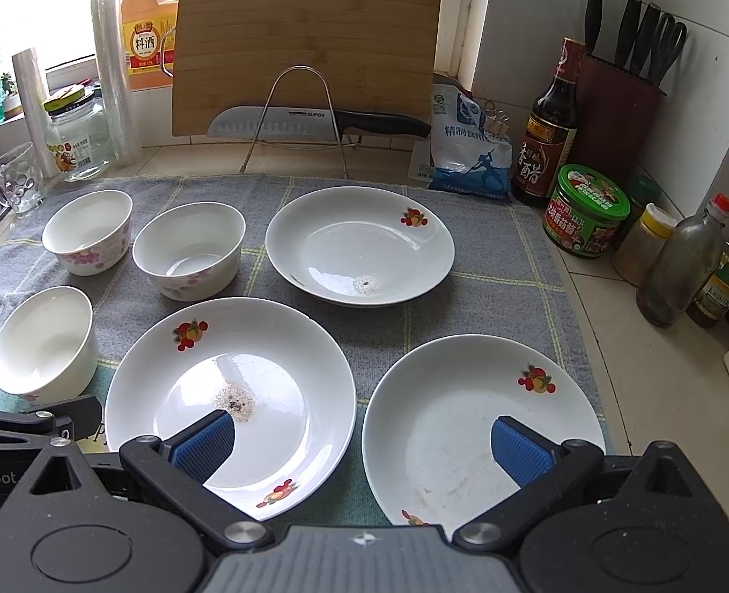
[INFO] shallower of the point at (604, 123) and the point at (158, 392): point at (158, 392)
[INFO] which farther the point at (515, 446) vs the point at (199, 245): point at (199, 245)
[INFO] depth margin the point at (306, 23) over the point at (169, 309) (cm): 8.6
[INFO] measured depth of the point at (94, 362) (cm): 27.2
[INFO] measured distance the point at (94, 362) to the point at (199, 245) (cm): 16.2
